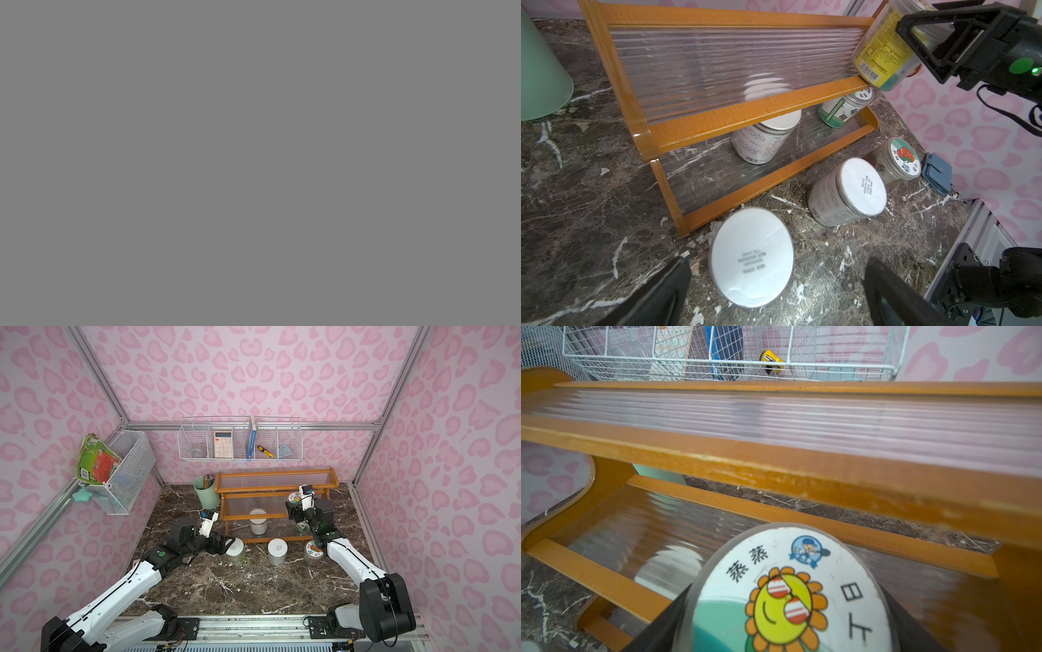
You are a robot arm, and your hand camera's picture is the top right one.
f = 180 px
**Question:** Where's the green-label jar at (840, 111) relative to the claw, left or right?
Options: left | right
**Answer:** right

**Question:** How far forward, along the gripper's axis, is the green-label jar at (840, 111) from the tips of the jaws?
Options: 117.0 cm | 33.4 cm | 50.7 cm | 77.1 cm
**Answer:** 33.4 cm

